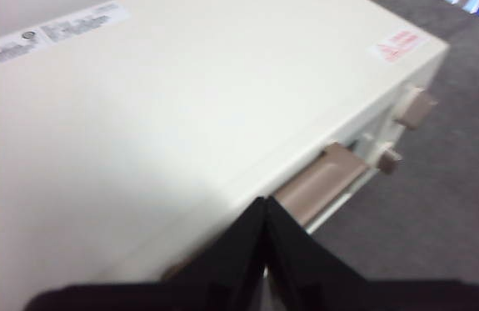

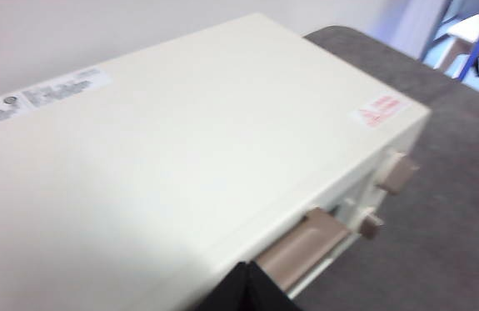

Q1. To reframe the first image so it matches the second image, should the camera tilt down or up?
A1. Up.

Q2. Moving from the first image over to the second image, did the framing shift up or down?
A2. Up.

